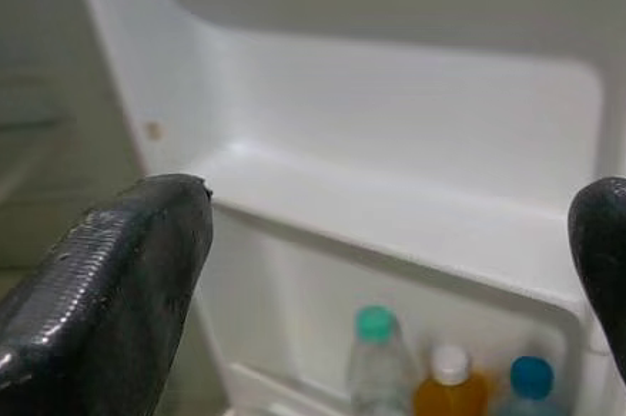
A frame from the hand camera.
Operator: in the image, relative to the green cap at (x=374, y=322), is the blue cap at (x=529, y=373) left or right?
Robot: Right.
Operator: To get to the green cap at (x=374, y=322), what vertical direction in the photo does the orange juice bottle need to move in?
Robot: Up.
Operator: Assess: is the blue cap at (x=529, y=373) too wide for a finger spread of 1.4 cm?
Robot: Yes.
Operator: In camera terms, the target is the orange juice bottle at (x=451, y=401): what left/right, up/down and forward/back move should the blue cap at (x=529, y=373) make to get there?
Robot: Left 4.7 cm; down 4.3 cm; forward 6.0 cm.
